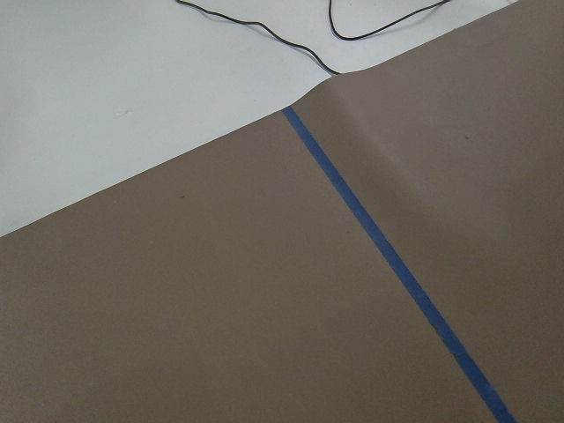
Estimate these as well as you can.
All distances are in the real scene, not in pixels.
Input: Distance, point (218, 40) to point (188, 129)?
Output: 171 mm.
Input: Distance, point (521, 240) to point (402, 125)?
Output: 138 mm.
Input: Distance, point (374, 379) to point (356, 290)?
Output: 62 mm.
